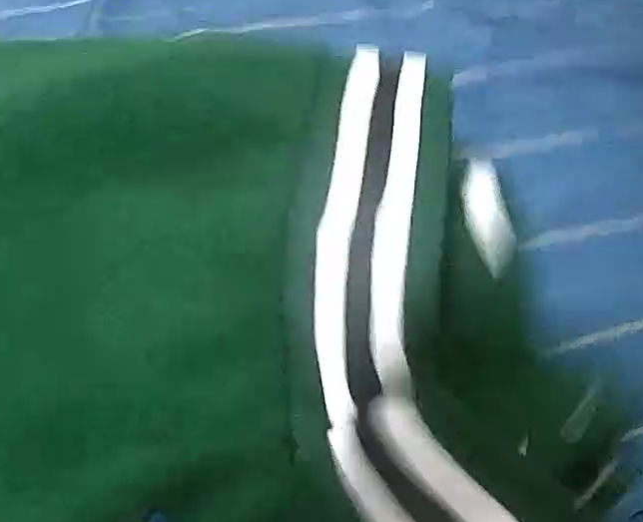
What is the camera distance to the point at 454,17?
40.2 centimetres

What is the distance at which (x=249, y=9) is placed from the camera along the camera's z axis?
402 millimetres

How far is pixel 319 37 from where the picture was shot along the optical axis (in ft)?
1.270

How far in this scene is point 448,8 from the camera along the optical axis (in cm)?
40.8

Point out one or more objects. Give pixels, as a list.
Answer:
- green garment (40, 313)
